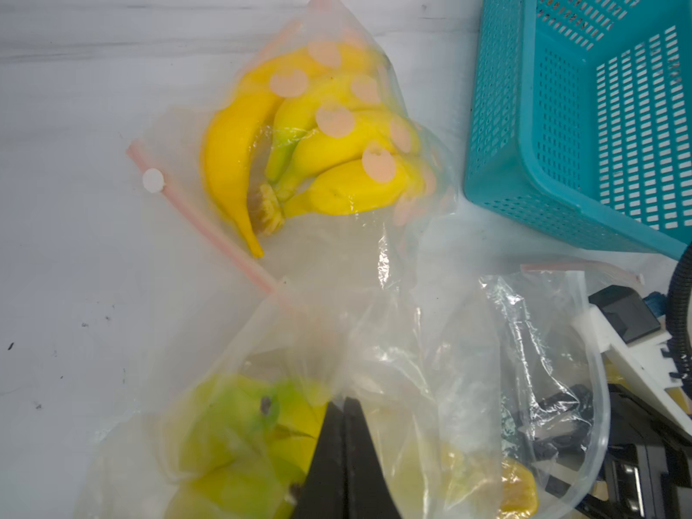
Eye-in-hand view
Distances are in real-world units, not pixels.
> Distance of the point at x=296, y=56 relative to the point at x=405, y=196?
11.2 centimeters
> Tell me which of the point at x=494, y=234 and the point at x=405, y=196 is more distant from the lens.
the point at x=494, y=234
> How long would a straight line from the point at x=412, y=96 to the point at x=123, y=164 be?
27.5 centimeters
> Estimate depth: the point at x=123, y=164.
21.3 centimeters
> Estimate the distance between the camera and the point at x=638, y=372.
19.5 centimeters
